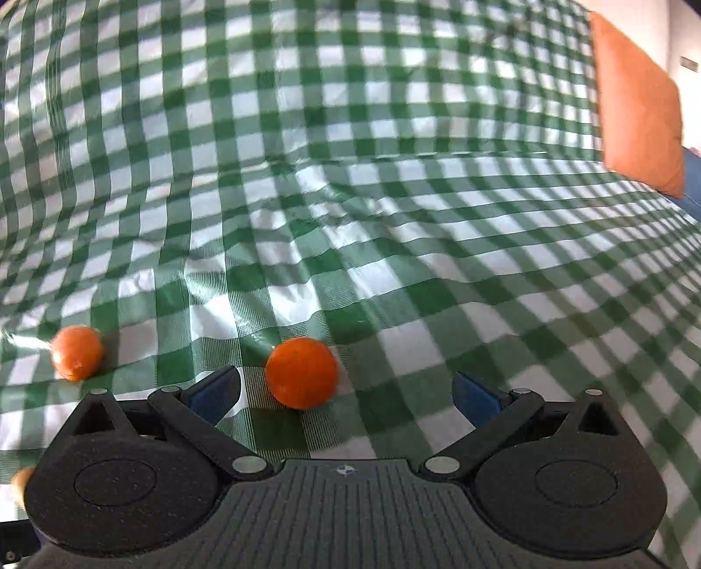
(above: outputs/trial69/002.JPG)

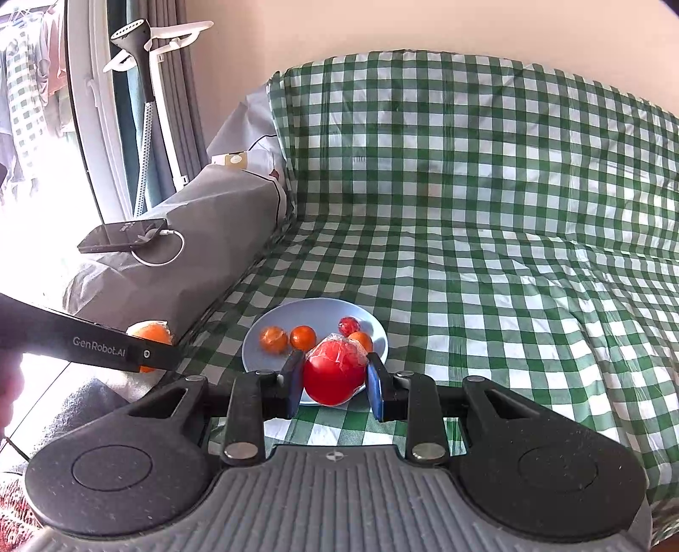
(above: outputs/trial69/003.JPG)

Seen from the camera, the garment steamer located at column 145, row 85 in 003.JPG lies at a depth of 0.632 m.
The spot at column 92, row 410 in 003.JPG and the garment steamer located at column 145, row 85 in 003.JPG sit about 0.827 m from each other.
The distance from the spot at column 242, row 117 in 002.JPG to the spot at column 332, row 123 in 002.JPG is 0.119 m.
